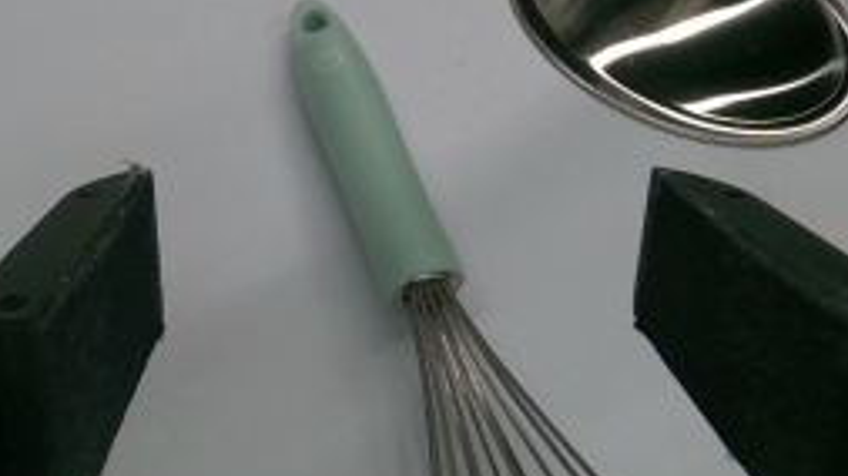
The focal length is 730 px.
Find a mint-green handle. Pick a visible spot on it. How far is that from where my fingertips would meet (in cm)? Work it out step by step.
Where the fingertips would meet: at (387, 223), depth ≈ 11.4 cm
Mint-green handle: at (410, 253), depth ≈ 18.5 cm
Ahead = object depth - fingertip depth = 18.5 - 11.4 = 7.1 cm
Right of the fingertips ≈ 1.2 cm
Down from the fingertips ≈ 1.2 cm
Distance = √(ahead² + right² + down²) = √(7.1² + 1.2² + 1.2²) = 7.3 cm
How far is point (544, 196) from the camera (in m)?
0.234
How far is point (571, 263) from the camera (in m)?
0.220
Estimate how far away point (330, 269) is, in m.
0.211
